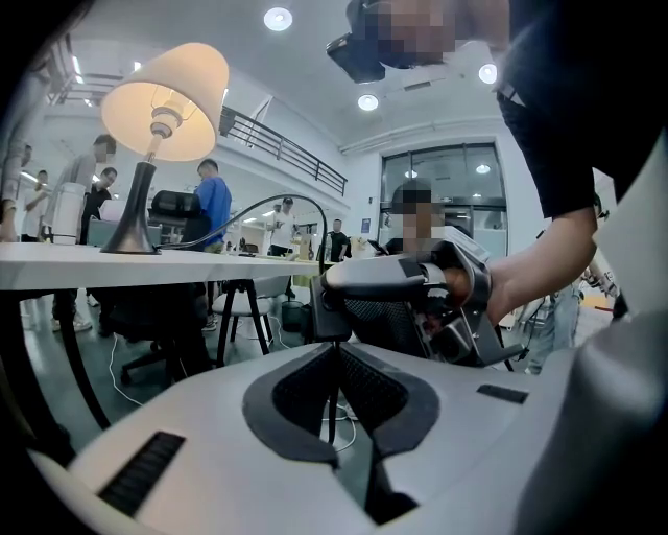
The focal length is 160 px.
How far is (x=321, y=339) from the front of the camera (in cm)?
9.8

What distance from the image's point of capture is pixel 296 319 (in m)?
1.503

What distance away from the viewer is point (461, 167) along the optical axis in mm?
3166

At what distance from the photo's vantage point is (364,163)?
462.6 centimetres

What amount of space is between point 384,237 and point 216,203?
438.1 cm

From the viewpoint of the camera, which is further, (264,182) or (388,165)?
(388,165)

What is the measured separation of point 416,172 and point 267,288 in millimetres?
5112

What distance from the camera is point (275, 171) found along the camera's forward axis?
3055 mm

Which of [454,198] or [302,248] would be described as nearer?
[302,248]

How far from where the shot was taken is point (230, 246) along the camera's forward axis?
106.50 inches

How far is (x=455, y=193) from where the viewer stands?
332.5 cm

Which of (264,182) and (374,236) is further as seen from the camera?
(374,236)

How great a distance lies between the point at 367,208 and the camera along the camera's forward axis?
15.129ft

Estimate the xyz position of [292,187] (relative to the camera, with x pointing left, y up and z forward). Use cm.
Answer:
(98.6, 192.4, 348.3)

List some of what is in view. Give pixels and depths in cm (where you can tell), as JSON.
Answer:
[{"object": "small black switch", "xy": [315, 307], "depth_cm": 11.3}, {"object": "lamp", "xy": [156, 114]}, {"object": "white table", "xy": [63, 268]}]

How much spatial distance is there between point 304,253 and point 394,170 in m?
4.608

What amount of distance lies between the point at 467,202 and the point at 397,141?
8.941 feet

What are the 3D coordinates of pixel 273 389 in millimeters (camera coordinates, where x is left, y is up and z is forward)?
(25, -51, 54)
